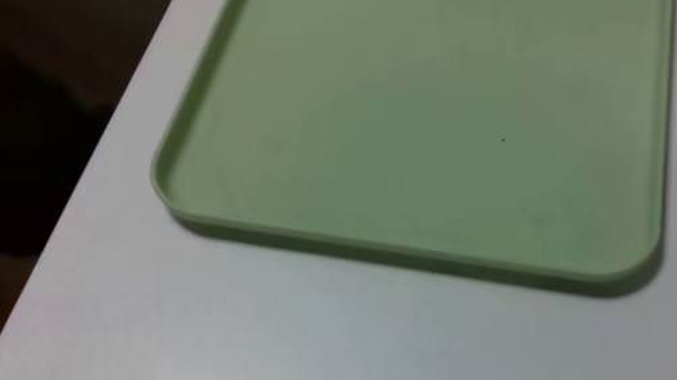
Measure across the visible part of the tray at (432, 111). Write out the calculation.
True span ≈ 24.1 cm
Edge pixels: (182, 101), (667, 124)
Span in the image = √((667 - 182)² + (124 - 101)²) = 486 px
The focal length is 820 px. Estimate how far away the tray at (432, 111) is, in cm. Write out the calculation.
Depth = focal length · true span / span in the image = 820 · 24.1 / 486 = 40.7 cm
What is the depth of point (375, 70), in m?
0.43
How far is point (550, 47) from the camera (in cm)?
43.4
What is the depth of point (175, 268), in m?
0.38
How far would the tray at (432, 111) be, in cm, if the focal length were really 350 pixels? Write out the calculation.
Depth = focal length · true span / span in the image = 350 · 24.1 / 486 = 17.4 cm
